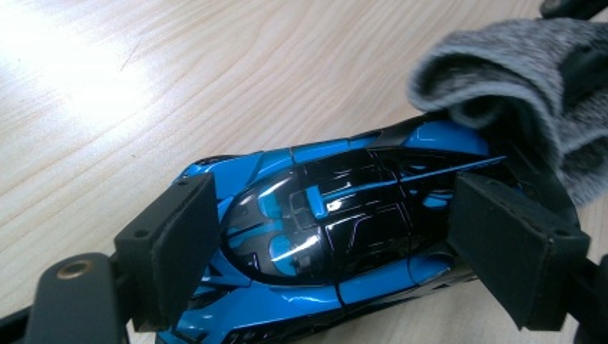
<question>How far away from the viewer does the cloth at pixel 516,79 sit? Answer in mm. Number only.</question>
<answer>108</answer>
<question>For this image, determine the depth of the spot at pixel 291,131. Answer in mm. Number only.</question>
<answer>161</answer>
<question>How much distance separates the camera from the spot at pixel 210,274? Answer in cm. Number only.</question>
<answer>8.5</answer>
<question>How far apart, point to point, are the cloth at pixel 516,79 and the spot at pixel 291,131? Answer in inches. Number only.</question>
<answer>3.8</answer>
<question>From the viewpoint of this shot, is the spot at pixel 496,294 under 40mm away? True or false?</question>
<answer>false</answer>
